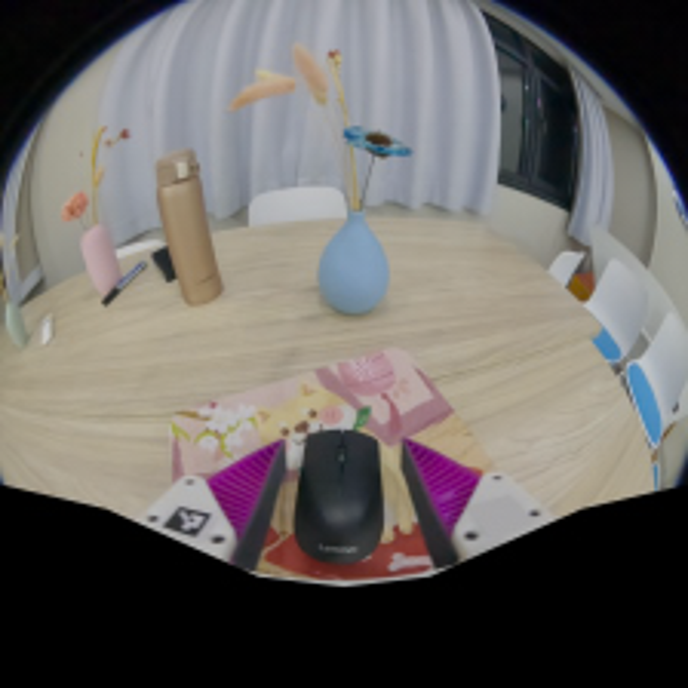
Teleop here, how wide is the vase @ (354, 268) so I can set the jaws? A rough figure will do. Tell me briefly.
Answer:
Best guess: 8 centimetres.
